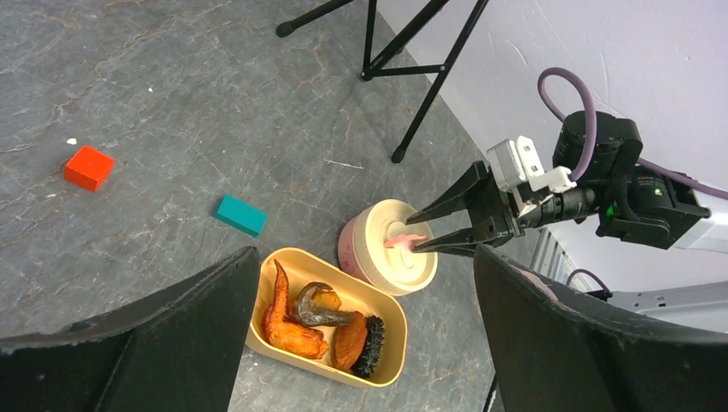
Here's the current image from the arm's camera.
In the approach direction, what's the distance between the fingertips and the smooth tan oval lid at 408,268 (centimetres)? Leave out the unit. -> 14.4
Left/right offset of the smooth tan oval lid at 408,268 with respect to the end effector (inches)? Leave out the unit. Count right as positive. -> +1.9
